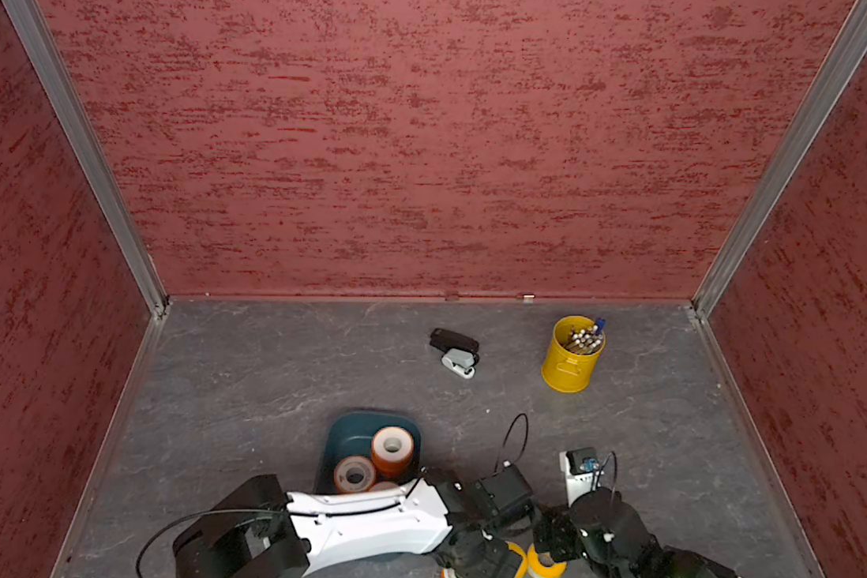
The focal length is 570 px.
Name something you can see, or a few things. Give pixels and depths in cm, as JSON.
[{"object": "yellow pen cup", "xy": [576, 343], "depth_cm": 94.4}, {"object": "black white stapler", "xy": [460, 357], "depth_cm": 109.3}]
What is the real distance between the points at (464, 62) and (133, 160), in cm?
59.7
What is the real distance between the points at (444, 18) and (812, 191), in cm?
66.8
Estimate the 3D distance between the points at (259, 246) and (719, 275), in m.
0.96
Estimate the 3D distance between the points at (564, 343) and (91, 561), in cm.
84.5
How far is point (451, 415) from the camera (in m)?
1.05
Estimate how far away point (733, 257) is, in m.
1.15
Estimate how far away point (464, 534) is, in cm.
60.4
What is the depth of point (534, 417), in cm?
105.5
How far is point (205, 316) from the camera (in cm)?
120.3
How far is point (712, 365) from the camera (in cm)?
116.6
